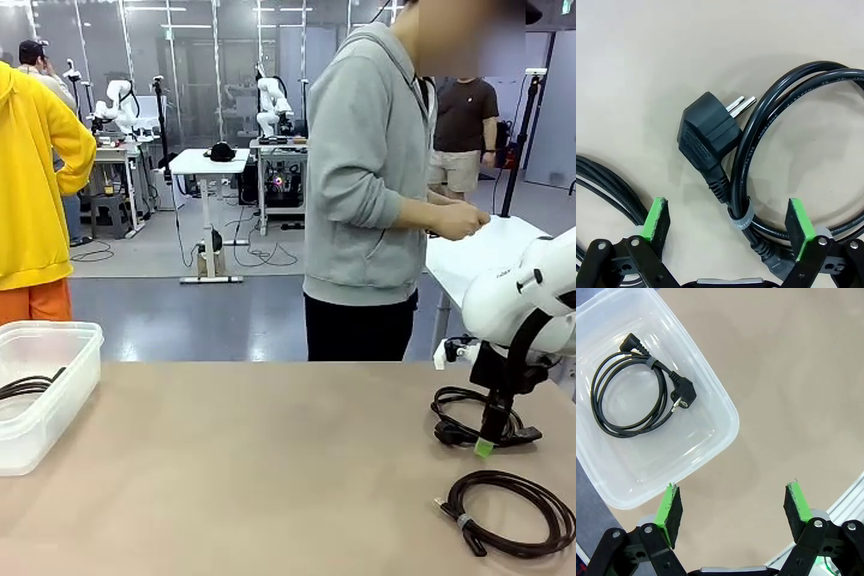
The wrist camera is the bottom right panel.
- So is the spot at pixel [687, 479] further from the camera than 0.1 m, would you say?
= yep
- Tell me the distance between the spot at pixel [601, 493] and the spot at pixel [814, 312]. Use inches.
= 21.9
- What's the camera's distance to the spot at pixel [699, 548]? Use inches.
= 14.0
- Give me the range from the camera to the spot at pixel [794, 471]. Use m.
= 0.386
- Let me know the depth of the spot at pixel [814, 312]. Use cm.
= 43.4
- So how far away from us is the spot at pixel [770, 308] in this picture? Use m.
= 0.423
